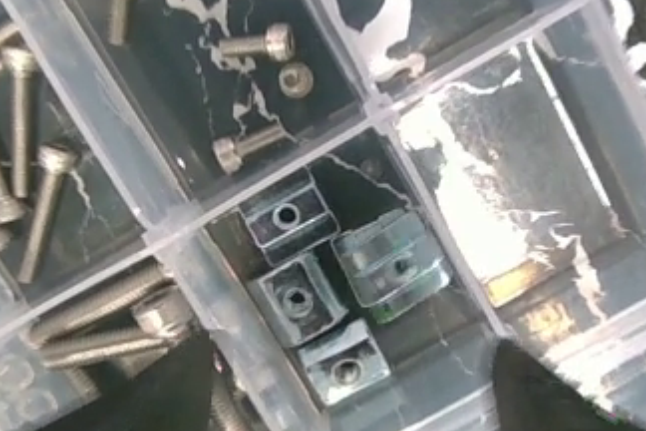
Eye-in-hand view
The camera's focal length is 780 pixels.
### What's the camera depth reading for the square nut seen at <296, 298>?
19.2 centimetres.

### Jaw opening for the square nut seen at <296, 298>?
1.7 centimetres.

